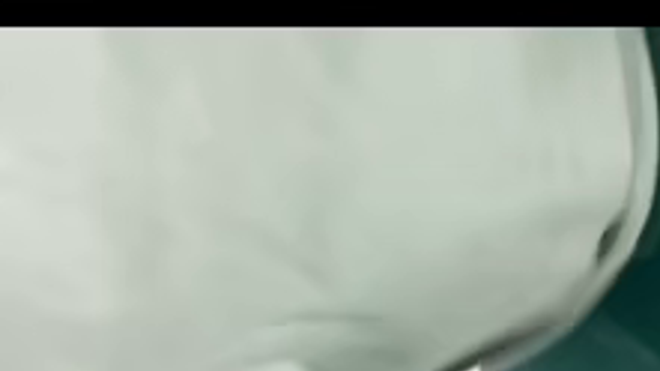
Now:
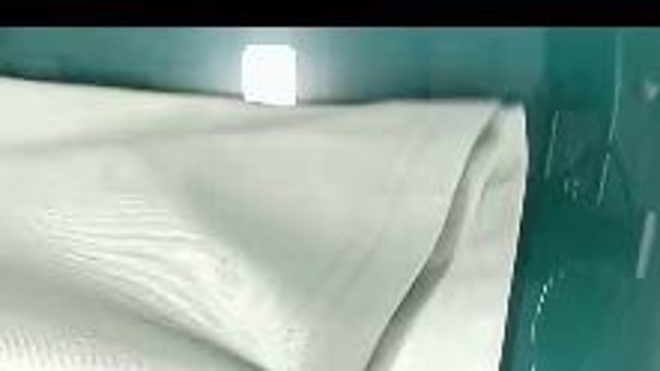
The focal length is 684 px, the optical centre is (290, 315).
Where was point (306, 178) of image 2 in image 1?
out of view
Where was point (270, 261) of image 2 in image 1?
out of view
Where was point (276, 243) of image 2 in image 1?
out of view
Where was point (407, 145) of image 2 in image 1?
out of view
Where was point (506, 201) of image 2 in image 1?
out of view
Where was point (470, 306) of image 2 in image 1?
out of view
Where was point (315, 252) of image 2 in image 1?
out of view
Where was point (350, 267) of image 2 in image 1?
out of view
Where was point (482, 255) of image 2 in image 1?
out of view
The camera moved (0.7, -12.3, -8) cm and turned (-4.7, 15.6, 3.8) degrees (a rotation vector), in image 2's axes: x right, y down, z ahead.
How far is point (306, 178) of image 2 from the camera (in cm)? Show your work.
In image 1: out of view, so can't triangulate
Depth ≈ 29.4 cm
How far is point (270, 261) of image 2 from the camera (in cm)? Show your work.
In image 1: out of view, so can't triangulate
Depth ≈ 30.3 cm
